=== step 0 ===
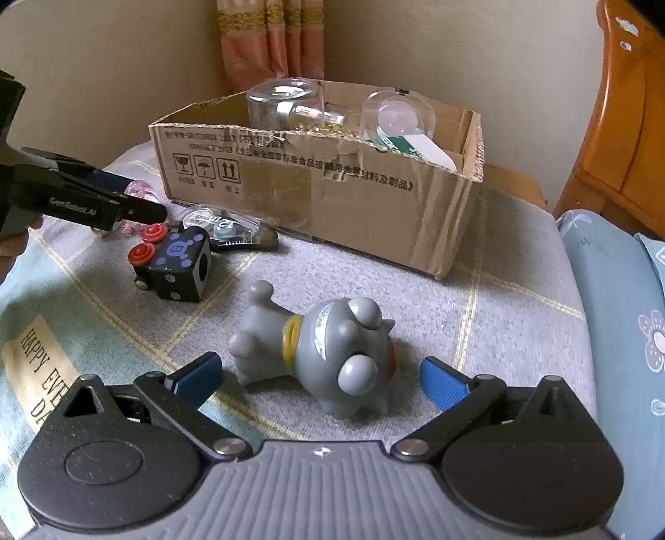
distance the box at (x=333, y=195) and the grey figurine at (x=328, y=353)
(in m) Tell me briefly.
I get 0.109 metres.
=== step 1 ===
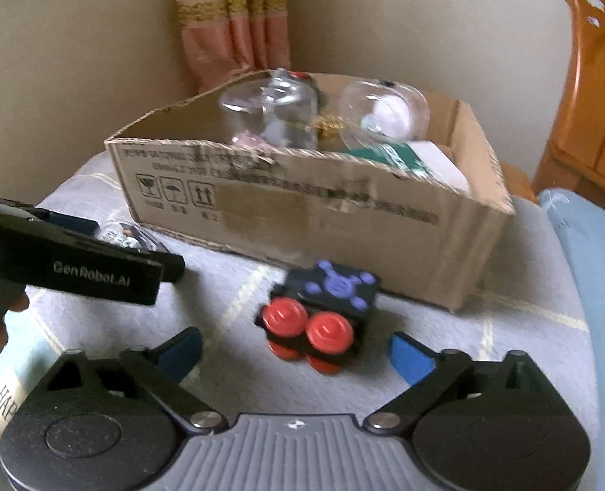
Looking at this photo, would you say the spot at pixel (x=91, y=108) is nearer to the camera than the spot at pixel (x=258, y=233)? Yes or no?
No.
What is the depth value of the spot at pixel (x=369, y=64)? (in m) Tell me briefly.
I'd estimate 0.730 metres.
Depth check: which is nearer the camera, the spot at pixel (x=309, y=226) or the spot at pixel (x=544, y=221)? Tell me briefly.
The spot at pixel (x=309, y=226) is in front.
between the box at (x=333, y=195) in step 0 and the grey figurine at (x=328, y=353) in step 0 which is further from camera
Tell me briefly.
That would be the box.
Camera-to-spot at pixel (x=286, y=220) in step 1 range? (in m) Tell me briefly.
Around 0.161 metres.
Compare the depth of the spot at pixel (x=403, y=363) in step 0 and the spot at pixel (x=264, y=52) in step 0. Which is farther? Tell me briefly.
The spot at pixel (x=264, y=52) in step 0 sits farther back.
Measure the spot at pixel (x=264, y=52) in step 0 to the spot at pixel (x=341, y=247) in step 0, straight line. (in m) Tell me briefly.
I'd say 0.598 metres.
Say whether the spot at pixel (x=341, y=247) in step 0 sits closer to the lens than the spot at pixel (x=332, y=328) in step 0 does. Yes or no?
No.
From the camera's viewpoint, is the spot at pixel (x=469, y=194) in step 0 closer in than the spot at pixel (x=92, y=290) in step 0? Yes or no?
Yes.
